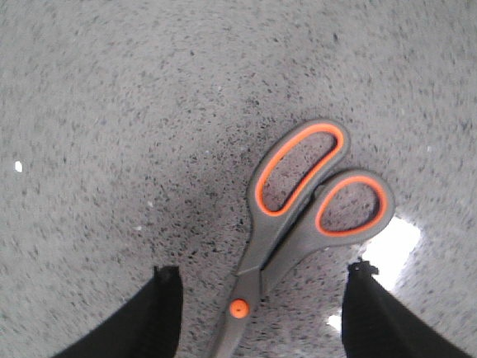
[INFO] hand lateral shift for the scissors located at 289,233: 1.6 cm right
[INFO] the scissors located at 289,233 forward separation from the gripper tips along the tool axis: 11.3 cm
